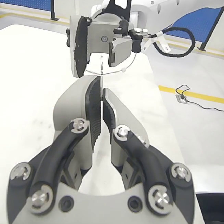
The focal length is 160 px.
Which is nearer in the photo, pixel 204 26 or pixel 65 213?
pixel 65 213

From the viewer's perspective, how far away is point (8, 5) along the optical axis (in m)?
2.693

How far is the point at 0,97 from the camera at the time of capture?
1.053ft

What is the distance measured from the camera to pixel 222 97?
196.6 cm

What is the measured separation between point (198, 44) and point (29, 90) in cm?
352.5

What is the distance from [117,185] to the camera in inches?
10.42

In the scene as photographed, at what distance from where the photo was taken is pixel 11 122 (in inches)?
11.35

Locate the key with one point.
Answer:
[101, 67]

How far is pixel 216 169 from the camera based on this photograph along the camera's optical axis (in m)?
0.744

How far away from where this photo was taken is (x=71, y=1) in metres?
2.612

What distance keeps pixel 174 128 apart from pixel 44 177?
4.890ft

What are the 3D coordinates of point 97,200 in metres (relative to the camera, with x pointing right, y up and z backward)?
(-0.006, -0.033, -0.064)

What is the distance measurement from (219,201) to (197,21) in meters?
3.028

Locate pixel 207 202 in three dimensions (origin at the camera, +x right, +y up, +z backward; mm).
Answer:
(388, -369, -707)

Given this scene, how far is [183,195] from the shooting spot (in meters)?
0.071

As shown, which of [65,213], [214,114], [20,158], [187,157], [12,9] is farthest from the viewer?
[12,9]

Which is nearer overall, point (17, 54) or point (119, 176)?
point (119, 176)

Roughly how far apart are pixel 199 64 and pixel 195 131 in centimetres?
155.7
